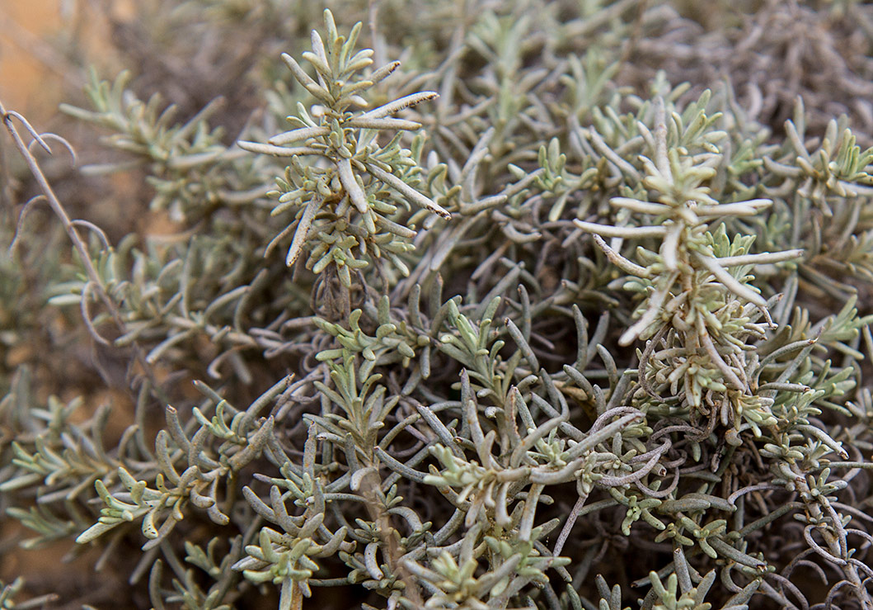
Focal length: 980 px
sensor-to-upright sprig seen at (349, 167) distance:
20 cm
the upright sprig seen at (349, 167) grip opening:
4 cm
